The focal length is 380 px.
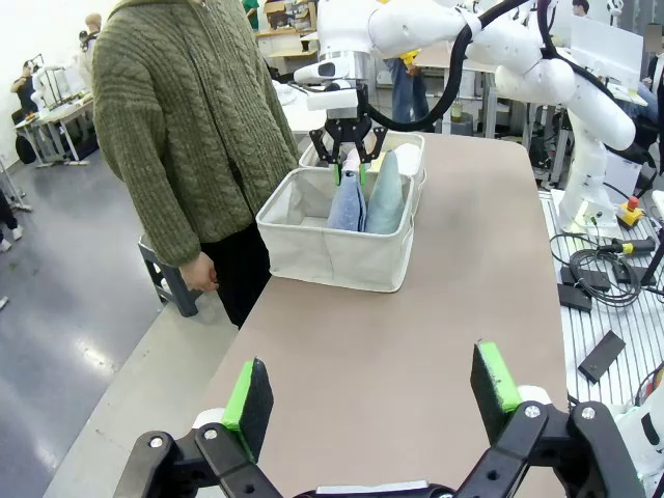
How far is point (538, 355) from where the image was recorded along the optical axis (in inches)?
23.85

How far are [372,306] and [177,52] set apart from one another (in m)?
0.596

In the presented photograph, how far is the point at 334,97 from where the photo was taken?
1.788 ft

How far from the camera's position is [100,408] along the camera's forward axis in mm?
1388

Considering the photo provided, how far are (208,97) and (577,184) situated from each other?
109.0 centimetres

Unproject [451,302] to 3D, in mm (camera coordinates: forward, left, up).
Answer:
(710, -251, -89)

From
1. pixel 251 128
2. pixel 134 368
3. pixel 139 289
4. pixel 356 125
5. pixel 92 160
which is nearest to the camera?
pixel 356 125

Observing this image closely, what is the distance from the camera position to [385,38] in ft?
1.776

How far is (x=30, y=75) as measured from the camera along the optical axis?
3.100 metres

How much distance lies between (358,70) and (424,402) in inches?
21.41

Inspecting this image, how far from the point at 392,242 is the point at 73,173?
3.882m

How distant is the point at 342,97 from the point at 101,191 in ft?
10.064

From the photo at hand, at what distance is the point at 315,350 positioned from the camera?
63.0 centimetres

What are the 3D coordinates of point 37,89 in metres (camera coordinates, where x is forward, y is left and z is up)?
(3.261, 3.436, 2.008)

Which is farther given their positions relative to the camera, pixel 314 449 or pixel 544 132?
pixel 544 132

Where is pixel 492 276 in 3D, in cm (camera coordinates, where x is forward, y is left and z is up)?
(76.1, -36.4, -4.2)

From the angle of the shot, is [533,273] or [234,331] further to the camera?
[234,331]

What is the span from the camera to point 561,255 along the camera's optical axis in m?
0.977

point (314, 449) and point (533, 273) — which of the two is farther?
point (533, 273)

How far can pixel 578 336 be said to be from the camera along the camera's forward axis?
2.589 feet

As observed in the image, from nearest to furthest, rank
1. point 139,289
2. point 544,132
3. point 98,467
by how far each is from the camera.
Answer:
point 98,467 → point 139,289 → point 544,132

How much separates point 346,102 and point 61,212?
119.23 inches

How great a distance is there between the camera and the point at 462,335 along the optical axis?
64.9 cm
